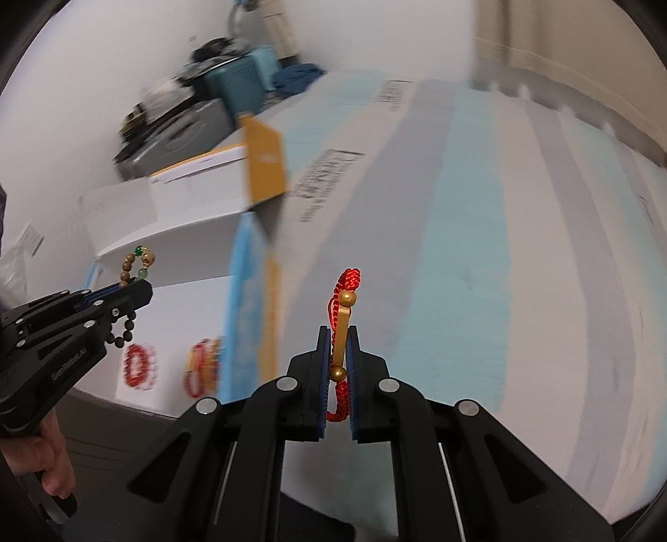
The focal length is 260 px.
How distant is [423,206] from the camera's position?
1.407 ft

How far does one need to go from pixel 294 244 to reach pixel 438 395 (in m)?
0.303

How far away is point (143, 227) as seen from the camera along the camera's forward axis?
44.3cm

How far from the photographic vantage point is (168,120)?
661mm

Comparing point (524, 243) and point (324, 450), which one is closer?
point (324, 450)

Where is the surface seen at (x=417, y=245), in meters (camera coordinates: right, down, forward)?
(0.115, -0.041, 0.379)

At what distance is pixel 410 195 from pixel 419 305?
228mm

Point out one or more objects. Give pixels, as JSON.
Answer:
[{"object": "red braided cord bracelet", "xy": [343, 316]}]

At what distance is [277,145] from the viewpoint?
41.0cm

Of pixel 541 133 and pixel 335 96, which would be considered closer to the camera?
pixel 541 133

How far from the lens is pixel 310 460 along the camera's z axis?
0.234 meters

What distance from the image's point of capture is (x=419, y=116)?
0.664 metres

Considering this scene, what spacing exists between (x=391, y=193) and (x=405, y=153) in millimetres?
167

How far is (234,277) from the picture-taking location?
0.236 metres

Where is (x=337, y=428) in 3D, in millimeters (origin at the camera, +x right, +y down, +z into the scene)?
(-5, 176, 252)

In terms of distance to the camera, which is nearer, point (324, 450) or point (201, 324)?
point (324, 450)

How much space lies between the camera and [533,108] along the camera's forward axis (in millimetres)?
651

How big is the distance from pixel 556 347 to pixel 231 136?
1075mm
